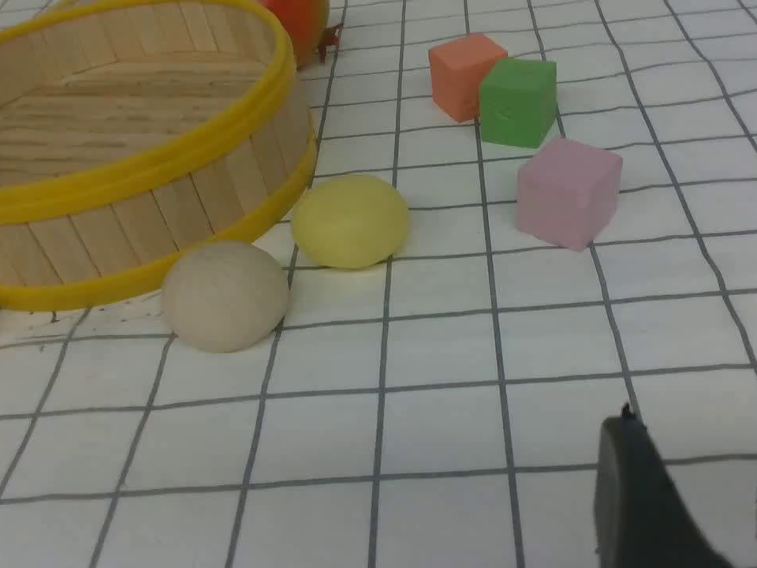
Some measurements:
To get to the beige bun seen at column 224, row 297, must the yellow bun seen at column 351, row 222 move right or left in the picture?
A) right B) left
B
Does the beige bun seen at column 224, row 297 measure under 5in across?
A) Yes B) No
A
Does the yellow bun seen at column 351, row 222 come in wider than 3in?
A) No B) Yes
A
